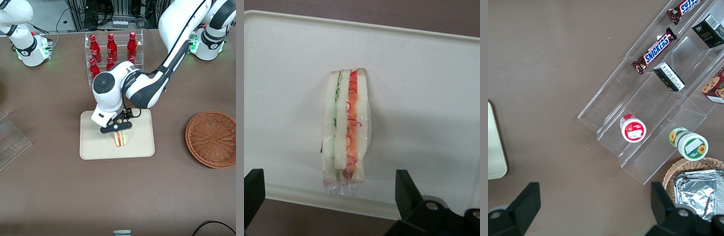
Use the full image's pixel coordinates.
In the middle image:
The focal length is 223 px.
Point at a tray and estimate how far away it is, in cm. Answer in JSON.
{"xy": [439, 103], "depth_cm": 30.1}
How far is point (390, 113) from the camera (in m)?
0.308
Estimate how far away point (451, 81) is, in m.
0.295
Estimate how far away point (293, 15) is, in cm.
29.5
